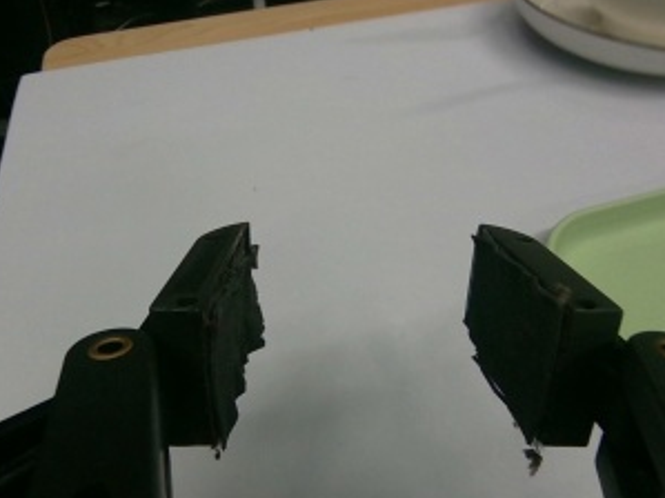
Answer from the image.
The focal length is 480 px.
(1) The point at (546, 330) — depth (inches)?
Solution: It's about 3.1 in away.
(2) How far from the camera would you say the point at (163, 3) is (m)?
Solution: Maybe 1.562 m.
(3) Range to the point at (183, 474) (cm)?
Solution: It's roughly 15.1 cm from the lens.
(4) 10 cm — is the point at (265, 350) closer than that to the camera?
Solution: nope
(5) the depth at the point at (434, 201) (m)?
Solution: Maybe 0.233 m.
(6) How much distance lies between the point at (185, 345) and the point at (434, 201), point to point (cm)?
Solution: My estimate is 17.8 cm.
